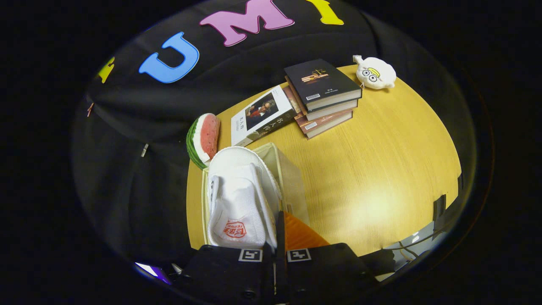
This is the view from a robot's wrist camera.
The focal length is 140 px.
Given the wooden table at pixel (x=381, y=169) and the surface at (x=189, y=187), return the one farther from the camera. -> The surface at (x=189, y=187)
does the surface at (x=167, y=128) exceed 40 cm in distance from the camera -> Yes
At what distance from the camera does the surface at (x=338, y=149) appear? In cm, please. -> 35.4 cm
